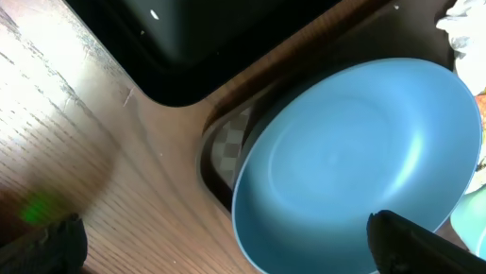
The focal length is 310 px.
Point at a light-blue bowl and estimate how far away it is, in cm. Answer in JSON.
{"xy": [366, 148], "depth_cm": 27.0}
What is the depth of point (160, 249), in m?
0.277
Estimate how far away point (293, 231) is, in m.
0.281
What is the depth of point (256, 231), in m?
0.251
